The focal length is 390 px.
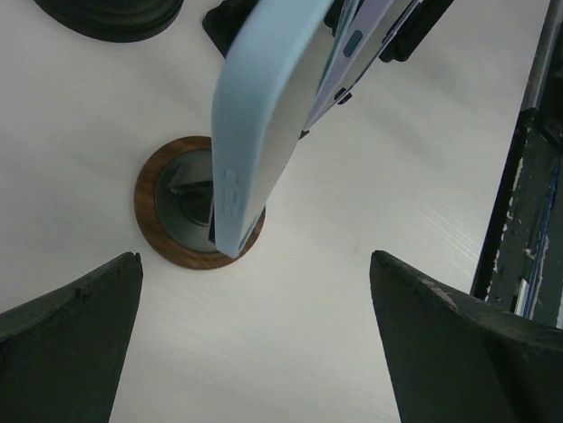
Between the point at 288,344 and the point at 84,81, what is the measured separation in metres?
0.232

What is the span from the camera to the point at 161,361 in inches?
9.72

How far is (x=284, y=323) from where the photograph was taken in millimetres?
292

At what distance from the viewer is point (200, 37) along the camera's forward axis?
0.292 metres

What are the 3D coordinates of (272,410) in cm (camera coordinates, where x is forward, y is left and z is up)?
(27.9, 0.7, -14.2)

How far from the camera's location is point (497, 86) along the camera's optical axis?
1.534 feet

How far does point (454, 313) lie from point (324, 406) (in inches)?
9.68

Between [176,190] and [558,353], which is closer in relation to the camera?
[558,353]

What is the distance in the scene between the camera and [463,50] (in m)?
0.445

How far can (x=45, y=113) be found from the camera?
0.234 m

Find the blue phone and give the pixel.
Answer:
(267, 119)

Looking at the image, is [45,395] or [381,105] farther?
[381,105]

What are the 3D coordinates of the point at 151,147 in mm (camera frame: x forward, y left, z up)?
(263, 89, 44)

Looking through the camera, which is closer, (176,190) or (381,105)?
(176,190)

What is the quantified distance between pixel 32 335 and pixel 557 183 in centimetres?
56.6

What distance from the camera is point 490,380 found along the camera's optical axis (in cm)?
7.3

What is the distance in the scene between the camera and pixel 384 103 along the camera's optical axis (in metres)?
0.374

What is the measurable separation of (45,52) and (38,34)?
0.012 metres
